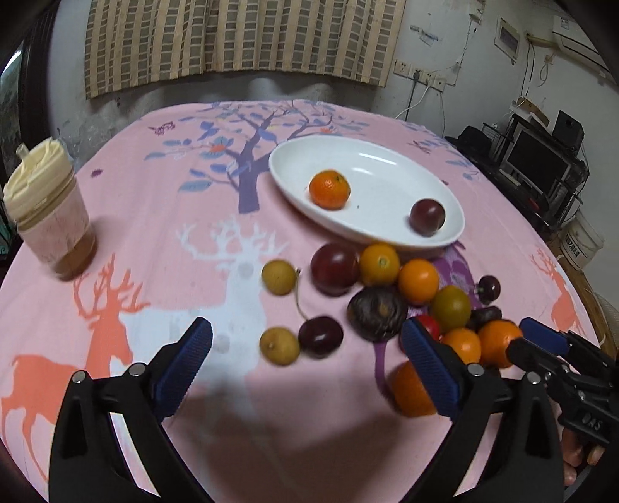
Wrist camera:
From the viewpoint of this photo, the dark plum at (426, 216) is 22.9 centimeters away.
Of the surface at (159, 103) and the white plate at (387, 166), the one nearer the lens is the white plate at (387, 166).
The distance from the camera to the mandarin at (329, 190) is 23.5 centimeters.
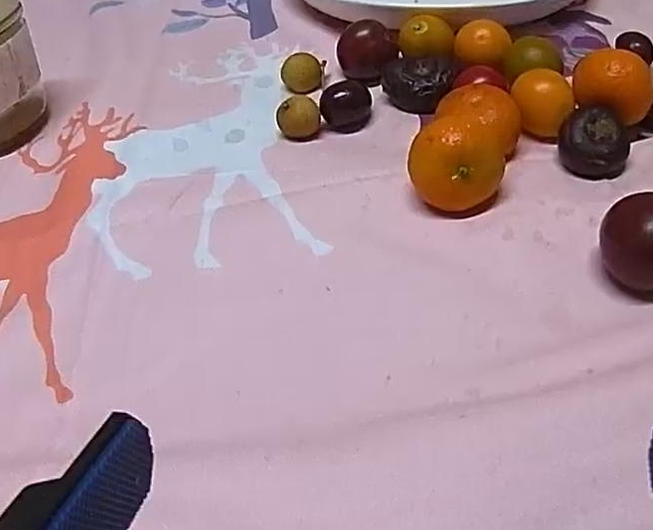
From the viewpoint of this photo, the surface at (87, 320) is 26.6 centimeters away.
Of the surface at (252, 404) and the surface at (85, 199), the one nearer the lens is the surface at (252, 404).
The distance from the camera to the pink tablecloth at (309, 352) is 23.5 centimeters.
